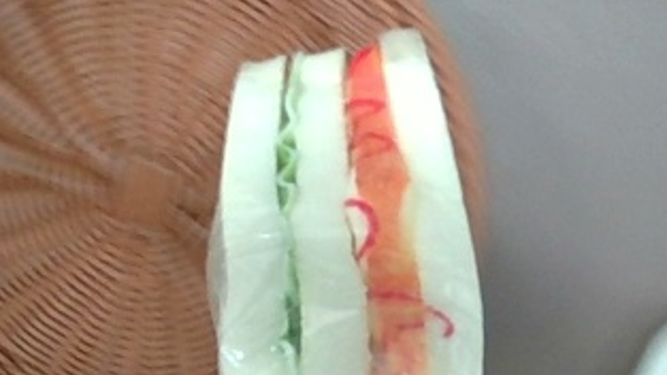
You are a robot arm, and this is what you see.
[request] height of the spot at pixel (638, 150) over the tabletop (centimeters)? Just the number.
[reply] 0.0
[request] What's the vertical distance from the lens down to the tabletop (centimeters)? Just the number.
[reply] 38.7
